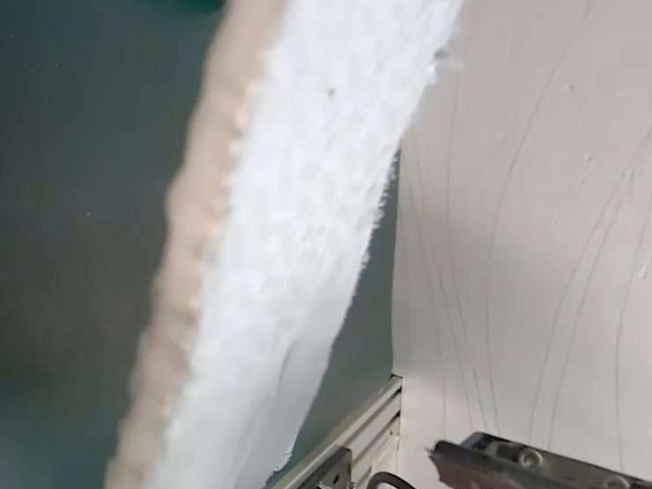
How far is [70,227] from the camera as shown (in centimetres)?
24.9

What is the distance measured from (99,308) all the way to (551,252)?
60.6 cm

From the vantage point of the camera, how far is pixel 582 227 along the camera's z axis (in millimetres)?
762

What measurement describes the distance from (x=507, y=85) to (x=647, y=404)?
34.7cm

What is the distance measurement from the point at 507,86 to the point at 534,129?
2.12 inches

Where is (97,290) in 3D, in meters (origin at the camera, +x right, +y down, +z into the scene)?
(-0.109, 0.021, 0.269)

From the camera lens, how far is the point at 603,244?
756mm

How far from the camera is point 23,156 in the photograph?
218 millimetres

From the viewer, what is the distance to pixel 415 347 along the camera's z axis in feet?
2.737

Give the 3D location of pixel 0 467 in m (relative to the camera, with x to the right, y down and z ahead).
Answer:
(-0.134, 0.089, 0.223)

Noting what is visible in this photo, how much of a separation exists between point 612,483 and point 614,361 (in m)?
0.604

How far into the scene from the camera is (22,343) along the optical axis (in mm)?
228

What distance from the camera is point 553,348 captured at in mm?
784

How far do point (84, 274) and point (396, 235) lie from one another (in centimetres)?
60.1

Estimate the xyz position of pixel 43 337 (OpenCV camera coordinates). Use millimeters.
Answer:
(-122, 39, 239)

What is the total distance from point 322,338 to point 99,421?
0.201 metres

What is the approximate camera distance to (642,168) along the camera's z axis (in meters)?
0.740

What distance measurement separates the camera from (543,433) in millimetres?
797
